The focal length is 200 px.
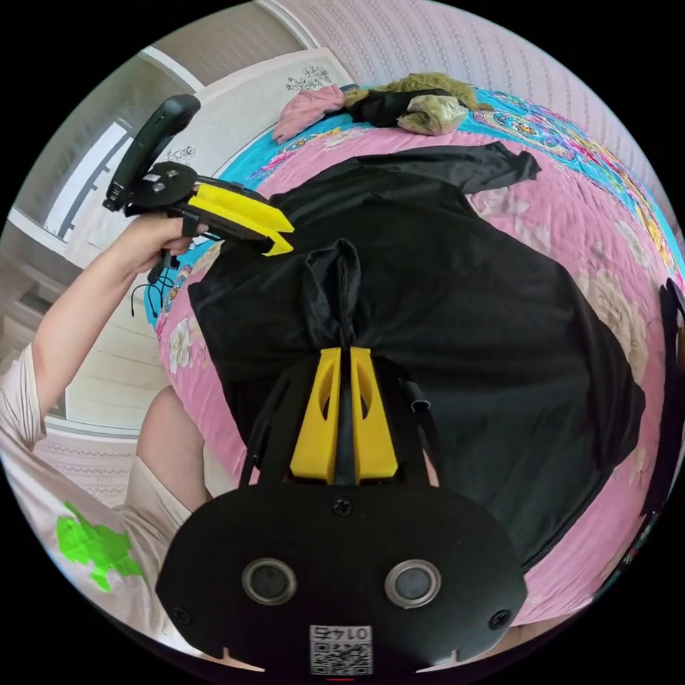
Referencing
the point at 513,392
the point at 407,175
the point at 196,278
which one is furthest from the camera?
the point at 196,278

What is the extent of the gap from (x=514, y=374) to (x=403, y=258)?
0.172m

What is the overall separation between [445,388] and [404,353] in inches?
2.07

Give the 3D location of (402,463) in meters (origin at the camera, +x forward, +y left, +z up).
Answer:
(0.060, -0.021, -0.038)

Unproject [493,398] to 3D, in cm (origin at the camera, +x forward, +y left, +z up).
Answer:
(15.0, -14.2, -4.5)

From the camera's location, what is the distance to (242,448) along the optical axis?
0.802 ft

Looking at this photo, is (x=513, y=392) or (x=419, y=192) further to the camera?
(x=419, y=192)

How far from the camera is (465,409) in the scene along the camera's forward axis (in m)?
0.159

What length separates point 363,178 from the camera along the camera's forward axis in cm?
27.1

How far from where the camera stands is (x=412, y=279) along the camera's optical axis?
8.04 inches

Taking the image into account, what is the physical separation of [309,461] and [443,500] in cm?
4.4

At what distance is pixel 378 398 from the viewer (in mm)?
85

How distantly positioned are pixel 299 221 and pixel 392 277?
20.6cm

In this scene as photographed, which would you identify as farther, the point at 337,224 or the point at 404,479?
the point at 337,224

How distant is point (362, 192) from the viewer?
265 mm

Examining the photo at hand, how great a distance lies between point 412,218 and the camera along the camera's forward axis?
0.220m

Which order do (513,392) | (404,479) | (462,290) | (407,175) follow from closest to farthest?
(404,479) → (513,392) → (462,290) → (407,175)

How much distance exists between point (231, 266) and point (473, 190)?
43.7 centimetres

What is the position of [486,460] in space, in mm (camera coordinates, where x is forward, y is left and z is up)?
(139, -136, -103)

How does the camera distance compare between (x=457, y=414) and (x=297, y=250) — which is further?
(x=297, y=250)

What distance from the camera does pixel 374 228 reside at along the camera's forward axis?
23.8 cm

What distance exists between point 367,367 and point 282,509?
2.97 inches

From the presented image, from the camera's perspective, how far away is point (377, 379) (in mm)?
95
